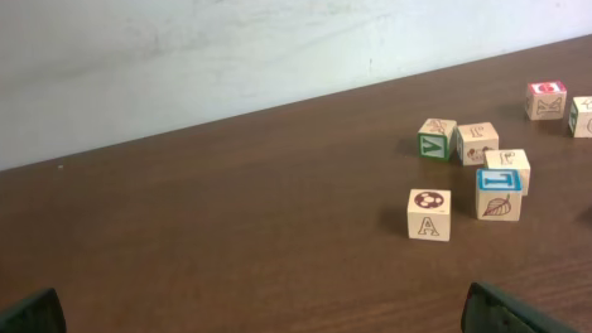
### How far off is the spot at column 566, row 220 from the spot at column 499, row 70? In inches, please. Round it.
12 inches

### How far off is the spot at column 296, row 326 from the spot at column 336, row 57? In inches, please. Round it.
16 inches

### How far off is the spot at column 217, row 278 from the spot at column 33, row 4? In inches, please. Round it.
18 inches

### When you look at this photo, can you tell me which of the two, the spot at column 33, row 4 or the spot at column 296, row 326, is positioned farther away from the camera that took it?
The spot at column 33, row 4

